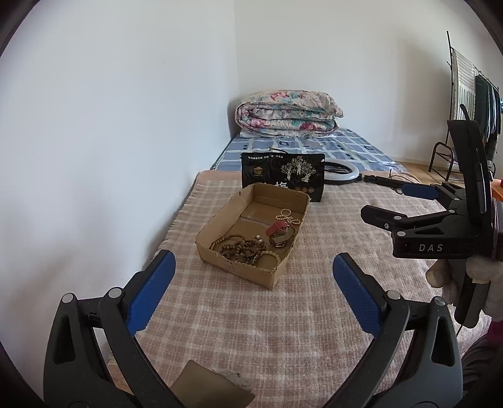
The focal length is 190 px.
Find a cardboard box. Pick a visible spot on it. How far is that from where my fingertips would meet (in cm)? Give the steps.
Where the fingertips would meet: at (251, 248), depth ≈ 13.1 cm
Cardboard box: at (252, 210), depth ≈ 52.4 cm
Ahead = object depth - fingertip depth = 52.4 - 13.1 = 39.3 cm
Right of the fingertips ≈ 0.1 cm
Down from the fingertips ≈ -0.1 cm
Distance = √(ahead² + right² + down²) = √(39.3² + 0.1² + (-0.1)²) = 39.3 cm
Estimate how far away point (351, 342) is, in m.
0.213
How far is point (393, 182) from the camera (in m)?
0.603
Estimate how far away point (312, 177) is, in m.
0.529
